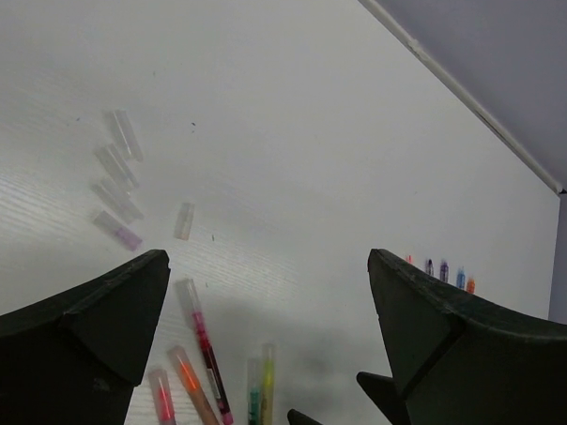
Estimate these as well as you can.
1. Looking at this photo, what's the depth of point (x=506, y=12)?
Roughly 0.463 m.
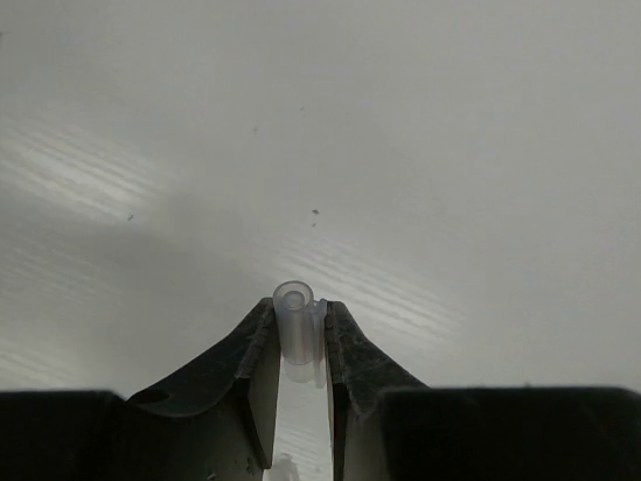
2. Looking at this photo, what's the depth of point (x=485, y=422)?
Roughly 0.032 m.
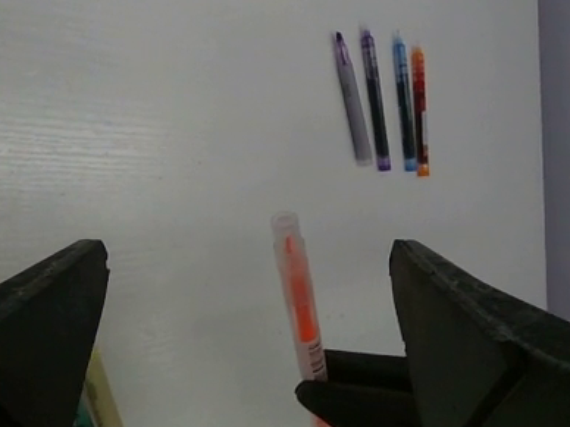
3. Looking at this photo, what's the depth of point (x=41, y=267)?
Roughly 0.119 m.
